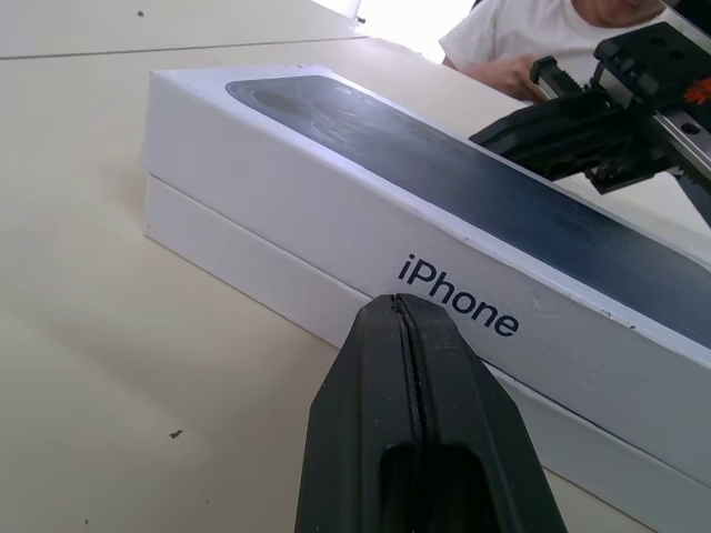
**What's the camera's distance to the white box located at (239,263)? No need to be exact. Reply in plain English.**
The distance from the camera to the white box located at (239,263) is 5in.

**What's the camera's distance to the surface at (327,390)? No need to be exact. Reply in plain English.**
The distance from the camera to the surface at (327,390) is 3in.

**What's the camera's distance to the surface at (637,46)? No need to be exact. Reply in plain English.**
The distance from the camera to the surface at (637,46) is 7in.

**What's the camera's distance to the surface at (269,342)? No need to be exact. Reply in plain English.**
The distance from the camera to the surface at (269,342) is 4in.

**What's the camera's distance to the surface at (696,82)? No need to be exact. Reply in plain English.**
The distance from the camera to the surface at (696,82) is 6in.

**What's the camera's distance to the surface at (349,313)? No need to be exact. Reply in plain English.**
The distance from the camera to the surface at (349,313) is 4in.

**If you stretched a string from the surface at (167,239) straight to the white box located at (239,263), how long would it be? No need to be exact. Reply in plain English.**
The estimated distance from the white box located at (239,263) to the surface at (167,239) is 1in.

